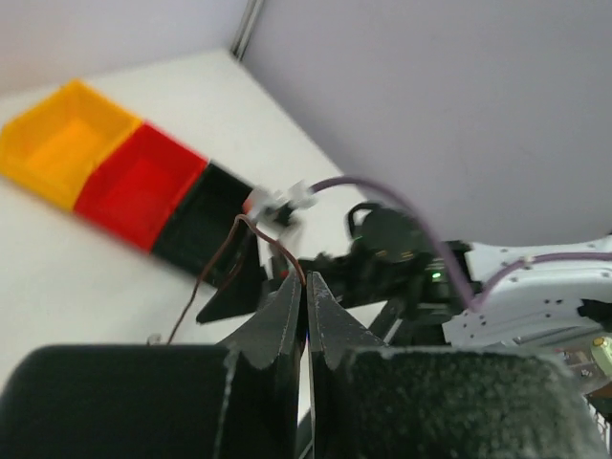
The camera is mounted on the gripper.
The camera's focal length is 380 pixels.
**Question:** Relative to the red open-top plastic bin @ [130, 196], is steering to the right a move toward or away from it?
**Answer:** Away from.

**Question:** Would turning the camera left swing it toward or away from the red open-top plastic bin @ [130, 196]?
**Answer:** Toward.

